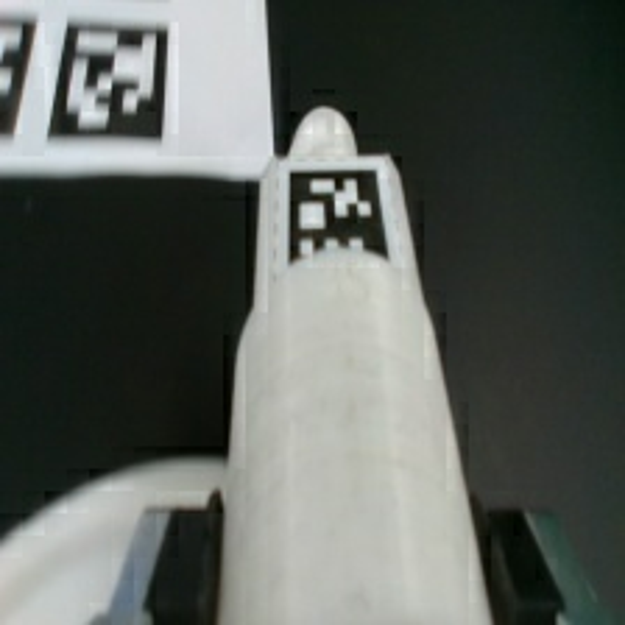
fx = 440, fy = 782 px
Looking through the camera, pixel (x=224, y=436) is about 16 cm away.
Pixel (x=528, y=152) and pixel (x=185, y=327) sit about 18 cm from each other.
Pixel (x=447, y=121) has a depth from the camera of 23 cm.
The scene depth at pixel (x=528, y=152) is 23 cm.
